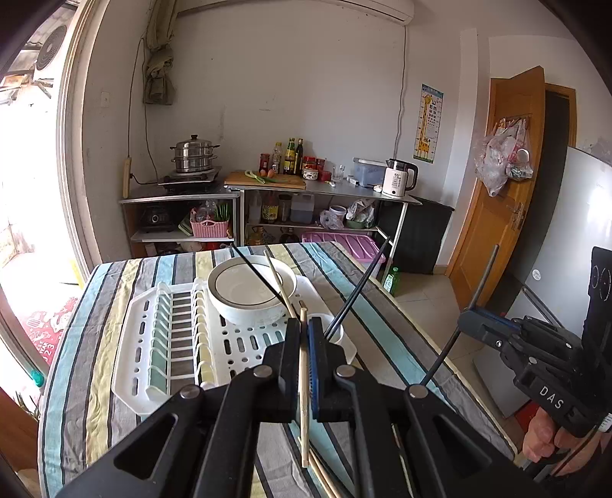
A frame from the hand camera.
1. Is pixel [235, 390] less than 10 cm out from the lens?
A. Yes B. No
A
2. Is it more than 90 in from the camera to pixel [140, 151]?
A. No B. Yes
A
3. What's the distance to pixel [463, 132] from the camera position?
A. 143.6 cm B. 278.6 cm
A
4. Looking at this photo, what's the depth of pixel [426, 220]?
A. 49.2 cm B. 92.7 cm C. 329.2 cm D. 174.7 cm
D
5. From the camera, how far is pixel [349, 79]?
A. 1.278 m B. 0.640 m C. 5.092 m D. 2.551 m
A
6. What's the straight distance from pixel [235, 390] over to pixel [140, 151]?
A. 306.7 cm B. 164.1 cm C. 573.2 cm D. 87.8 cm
B
